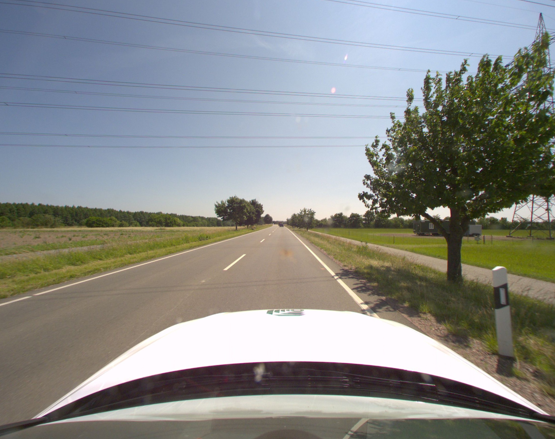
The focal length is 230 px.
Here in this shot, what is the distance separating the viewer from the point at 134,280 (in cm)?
639

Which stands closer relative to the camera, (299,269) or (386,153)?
(386,153)

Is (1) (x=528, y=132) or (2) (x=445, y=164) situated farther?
(2) (x=445, y=164)

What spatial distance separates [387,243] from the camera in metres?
28.4

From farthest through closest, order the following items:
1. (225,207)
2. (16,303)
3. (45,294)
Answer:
1. (225,207)
2. (45,294)
3. (16,303)

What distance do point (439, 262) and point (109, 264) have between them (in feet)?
57.0

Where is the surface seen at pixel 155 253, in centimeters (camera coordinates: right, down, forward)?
(-669, 183, 1275)

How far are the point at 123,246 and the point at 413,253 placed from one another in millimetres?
20607

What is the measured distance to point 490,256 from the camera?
16.6 metres

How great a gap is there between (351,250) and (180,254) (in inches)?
366

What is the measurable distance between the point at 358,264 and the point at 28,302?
9.01 metres

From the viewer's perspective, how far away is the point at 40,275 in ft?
23.1

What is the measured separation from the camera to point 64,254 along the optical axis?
1041cm

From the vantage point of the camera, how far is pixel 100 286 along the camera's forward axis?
5886mm

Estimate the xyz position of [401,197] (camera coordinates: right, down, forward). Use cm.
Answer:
(355, -60, 651)

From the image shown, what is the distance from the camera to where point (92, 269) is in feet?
26.1

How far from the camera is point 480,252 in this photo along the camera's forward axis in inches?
737

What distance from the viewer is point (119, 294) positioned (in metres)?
5.13

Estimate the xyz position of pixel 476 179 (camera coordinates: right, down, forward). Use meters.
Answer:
(5.02, -0.99, 5.67)

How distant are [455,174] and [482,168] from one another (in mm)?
1072

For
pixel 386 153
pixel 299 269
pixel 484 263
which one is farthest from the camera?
pixel 484 263

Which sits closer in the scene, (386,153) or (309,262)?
(386,153)

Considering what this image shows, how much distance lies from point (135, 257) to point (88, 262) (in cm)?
181
